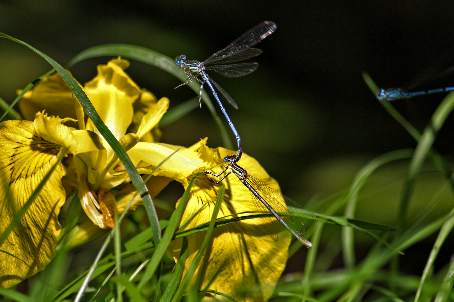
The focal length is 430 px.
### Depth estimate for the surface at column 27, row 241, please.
96mm.

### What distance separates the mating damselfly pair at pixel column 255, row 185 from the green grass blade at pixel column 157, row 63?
45mm.

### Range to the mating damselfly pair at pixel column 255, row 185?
114mm.

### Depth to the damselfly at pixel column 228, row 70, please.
150mm.

